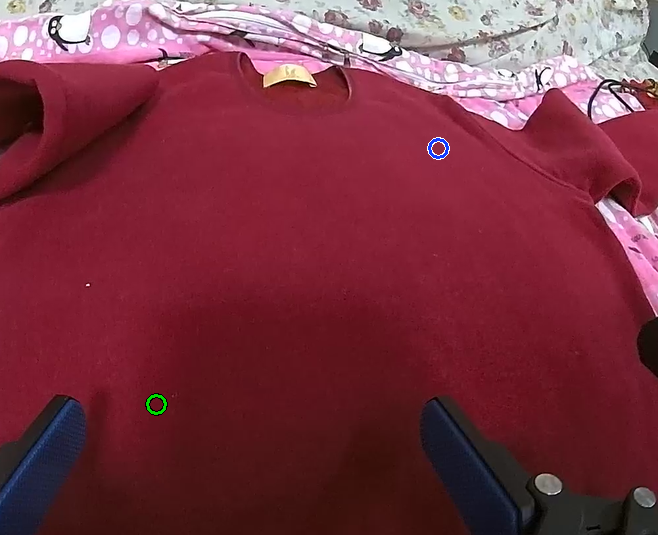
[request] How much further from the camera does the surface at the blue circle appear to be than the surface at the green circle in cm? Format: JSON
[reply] {"estimate_cm": 15.8}
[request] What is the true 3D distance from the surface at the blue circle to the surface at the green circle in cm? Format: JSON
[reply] {"estimate_cm": 24.5}
